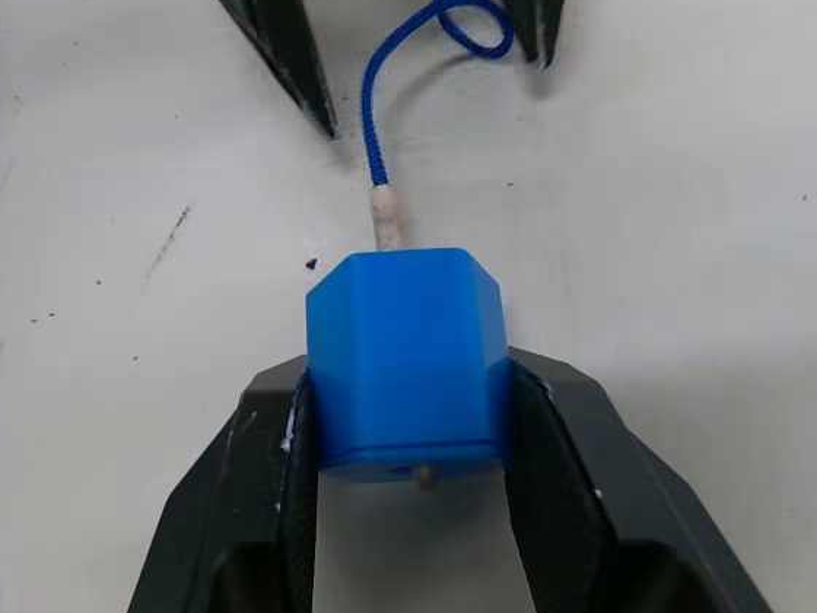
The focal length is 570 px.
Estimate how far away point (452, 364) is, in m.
0.078
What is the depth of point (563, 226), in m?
0.112
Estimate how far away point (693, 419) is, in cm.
9.7
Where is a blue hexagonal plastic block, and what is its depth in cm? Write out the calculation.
Pixel: (406, 327)
Edge pixels: (402, 252), (413, 467)
Size in the image = √((413 - 402)² + (467 - 252)²) = 215 px
True size ≈ 3.1 cm
Distance = focal length · true size / size in the image = 570 · 3.1 / 215 = 8.2 cm
